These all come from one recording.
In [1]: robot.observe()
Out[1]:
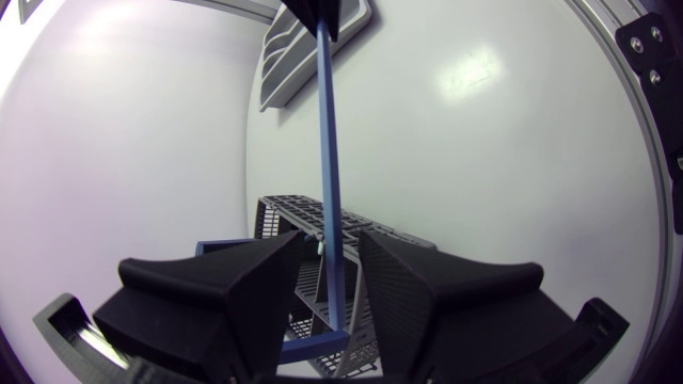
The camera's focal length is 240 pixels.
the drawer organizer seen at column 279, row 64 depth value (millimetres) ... 514
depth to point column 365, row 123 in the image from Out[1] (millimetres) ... 344
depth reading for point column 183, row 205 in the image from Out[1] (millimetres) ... 638
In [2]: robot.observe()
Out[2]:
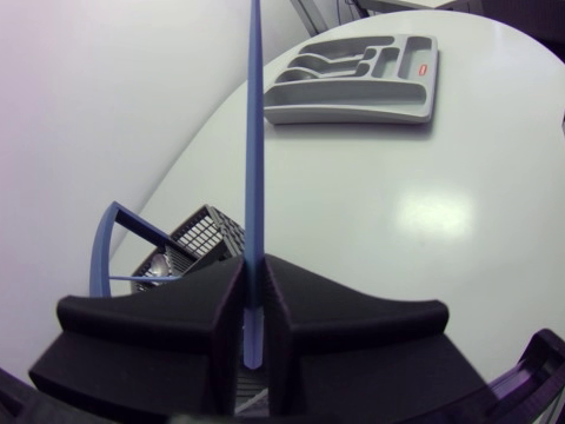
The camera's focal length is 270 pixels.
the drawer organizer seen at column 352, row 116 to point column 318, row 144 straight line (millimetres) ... 79
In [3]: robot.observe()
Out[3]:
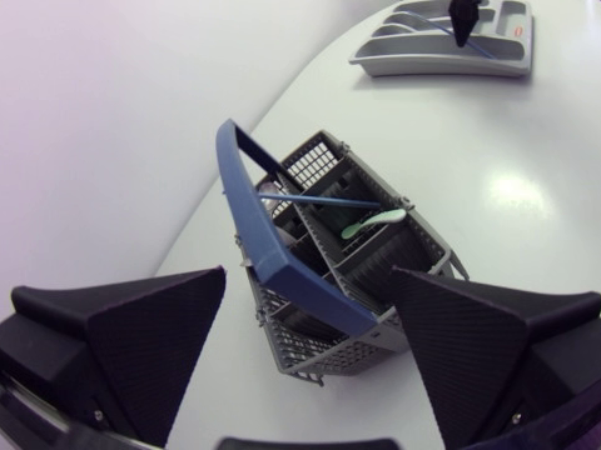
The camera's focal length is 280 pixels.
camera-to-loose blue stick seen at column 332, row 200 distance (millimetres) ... 292
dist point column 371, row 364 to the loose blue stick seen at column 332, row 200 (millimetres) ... 175
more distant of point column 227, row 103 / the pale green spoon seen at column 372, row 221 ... point column 227, row 103
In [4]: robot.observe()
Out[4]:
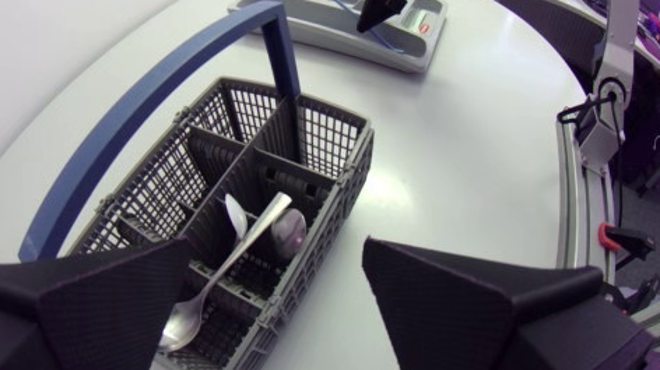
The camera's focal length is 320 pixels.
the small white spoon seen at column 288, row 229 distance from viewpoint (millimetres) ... 211
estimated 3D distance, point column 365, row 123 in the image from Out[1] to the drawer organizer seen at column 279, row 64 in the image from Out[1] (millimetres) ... 301
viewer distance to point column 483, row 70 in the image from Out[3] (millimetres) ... 333
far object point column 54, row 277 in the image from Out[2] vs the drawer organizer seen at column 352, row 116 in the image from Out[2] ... point column 54, row 277 in the image from Out[2]
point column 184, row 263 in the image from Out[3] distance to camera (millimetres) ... 595
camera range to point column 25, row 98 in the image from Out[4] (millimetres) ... 389
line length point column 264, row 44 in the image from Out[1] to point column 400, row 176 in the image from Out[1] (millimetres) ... 581
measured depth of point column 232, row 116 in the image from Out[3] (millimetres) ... 696
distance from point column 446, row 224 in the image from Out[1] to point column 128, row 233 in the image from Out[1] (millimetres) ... 769
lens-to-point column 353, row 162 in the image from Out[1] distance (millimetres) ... 359
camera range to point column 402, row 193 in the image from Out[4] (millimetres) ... 346
